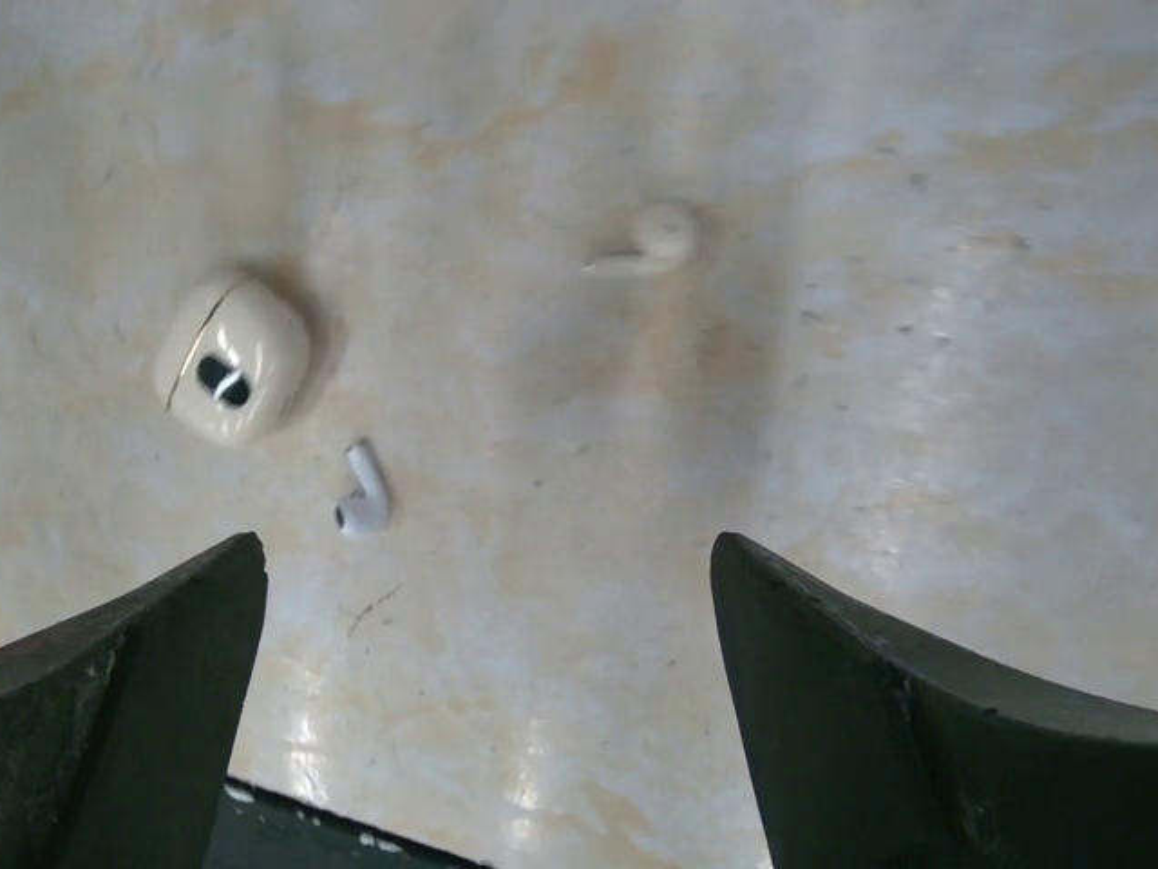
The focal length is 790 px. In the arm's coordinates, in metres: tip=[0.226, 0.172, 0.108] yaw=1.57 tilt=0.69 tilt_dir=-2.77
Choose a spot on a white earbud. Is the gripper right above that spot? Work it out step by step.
White earbud: at (664, 230)
Where the gripper would land: (584, 438)
Gap right in the image ≈ 0.022 m
Gap up in the image ≈ 0.061 m
Image right, in the arm's axes = (cos(yaw), sin(yaw)) = (cos(1.57), sin(1.57)) = (0.001, 1.000)
Image up, in the arm's axes = (-sin(yaw), cos(yaw)) = (-1.000, 0.001)
Move = gap right × image right + gap up × image up = 0.022 × (0.001, 1.000) + 0.061 × (-1.000, 0.001) = (-0.061, 0.022) m
New position = tip + move = (0.226, 0.172) + (-0.061, 0.022) = (0.165, 0.194) m
Distance to move = √((-0.061)² + 0.022²) = 0.065 m
Lined up (within 0.02 m)? 0.065 ≥ 0.02, so no
